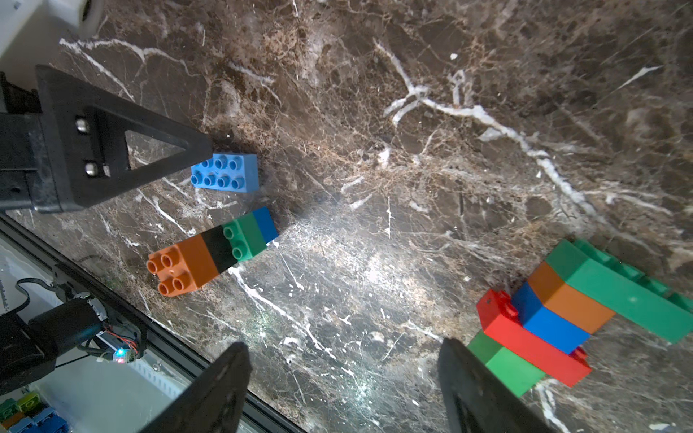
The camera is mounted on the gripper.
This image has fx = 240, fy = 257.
Q1. With the gripper opened to 1 cm, will the loose blue brick at x=225, y=173 fit between the fingers? Yes or no?
A1. no

Q2. The loose blue brick at x=225, y=173 — how long is it? Use cm.
A2. approx. 6.5 cm

Q3. What's the camera's distance to the part-built letter at x=555, y=311? Use cm.
A3. approx. 15.6 cm

